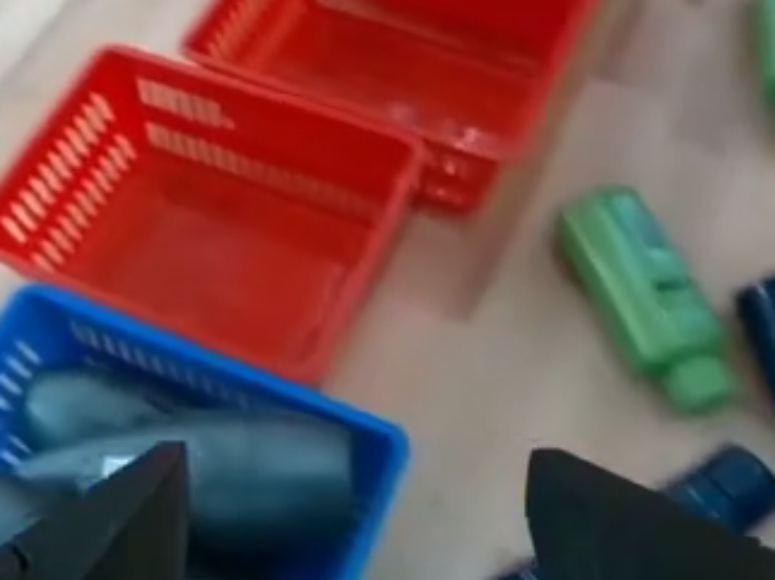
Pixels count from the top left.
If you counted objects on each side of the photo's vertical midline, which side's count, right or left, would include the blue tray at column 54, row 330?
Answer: Left
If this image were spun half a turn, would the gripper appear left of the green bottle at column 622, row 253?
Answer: No
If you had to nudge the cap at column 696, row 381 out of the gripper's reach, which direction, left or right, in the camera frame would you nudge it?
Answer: Right
